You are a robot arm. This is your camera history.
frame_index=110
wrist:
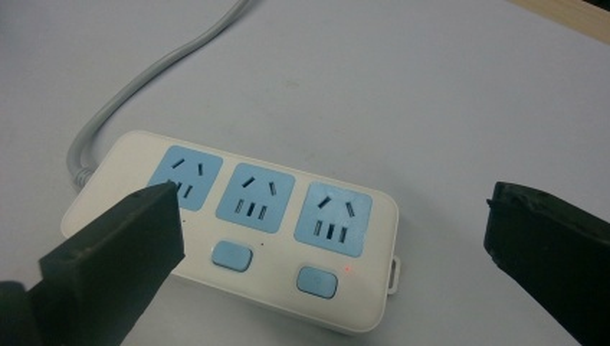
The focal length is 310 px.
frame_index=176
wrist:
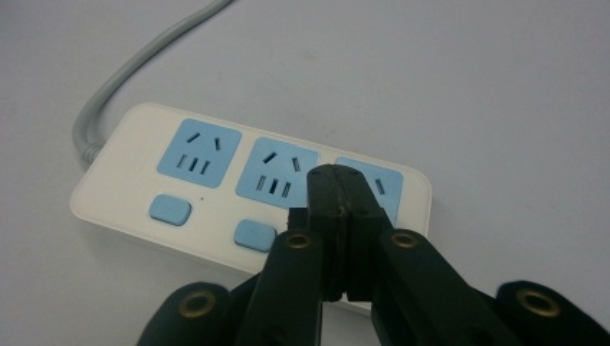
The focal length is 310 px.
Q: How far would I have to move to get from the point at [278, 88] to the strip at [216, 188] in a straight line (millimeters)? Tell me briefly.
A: 96mm or so.
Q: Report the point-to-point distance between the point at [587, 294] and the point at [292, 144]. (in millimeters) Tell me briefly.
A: Best guess: 166mm.
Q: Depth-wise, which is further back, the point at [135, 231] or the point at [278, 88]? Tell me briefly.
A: The point at [278, 88], I'd say.
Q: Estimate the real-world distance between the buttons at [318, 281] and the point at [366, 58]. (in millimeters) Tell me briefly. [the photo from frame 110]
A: Around 192mm, point to point.
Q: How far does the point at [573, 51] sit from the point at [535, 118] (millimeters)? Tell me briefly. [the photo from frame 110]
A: ~94mm
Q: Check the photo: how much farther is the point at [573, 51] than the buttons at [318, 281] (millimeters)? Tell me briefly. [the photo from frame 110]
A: Looks like 122mm.
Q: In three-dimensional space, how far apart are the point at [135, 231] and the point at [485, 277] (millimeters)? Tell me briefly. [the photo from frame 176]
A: About 172mm, straight-line.
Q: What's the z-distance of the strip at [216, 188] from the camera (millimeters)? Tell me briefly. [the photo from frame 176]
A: The camera is 149mm from the strip at [216, 188].
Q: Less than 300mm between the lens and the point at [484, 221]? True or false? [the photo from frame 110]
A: True
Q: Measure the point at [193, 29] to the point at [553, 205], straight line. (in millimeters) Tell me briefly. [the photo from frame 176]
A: I'd say 272mm.
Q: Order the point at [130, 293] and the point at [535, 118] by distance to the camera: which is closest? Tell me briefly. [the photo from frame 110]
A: The point at [130, 293] is closest.
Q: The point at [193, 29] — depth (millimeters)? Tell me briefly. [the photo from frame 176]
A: Close to 244mm.
